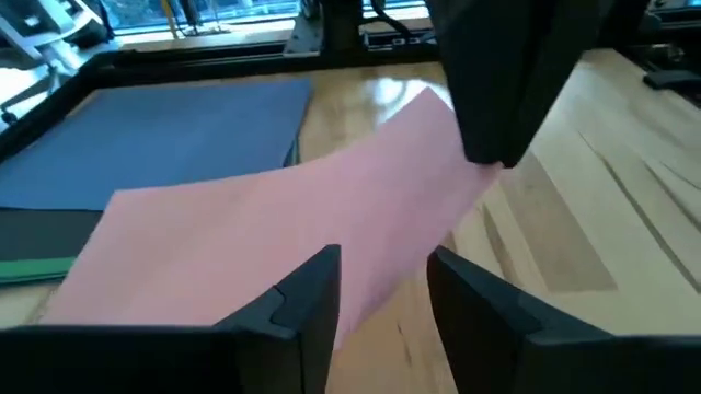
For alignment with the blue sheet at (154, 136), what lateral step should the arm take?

Left: 0.235 meters

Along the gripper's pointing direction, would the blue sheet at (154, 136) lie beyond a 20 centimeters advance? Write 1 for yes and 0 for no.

1

